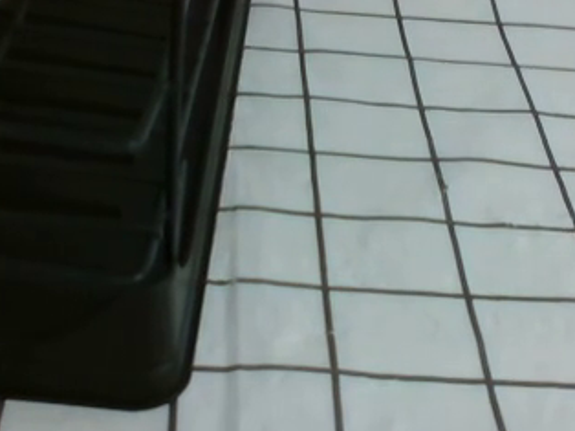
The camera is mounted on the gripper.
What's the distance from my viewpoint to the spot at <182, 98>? 31.5 centimetres
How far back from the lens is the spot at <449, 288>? 40.5 centimetres
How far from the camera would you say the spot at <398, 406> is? 35.7 centimetres
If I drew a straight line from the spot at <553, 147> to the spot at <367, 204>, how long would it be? 10.1 centimetres
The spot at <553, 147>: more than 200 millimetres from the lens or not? yes
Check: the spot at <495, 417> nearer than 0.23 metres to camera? no
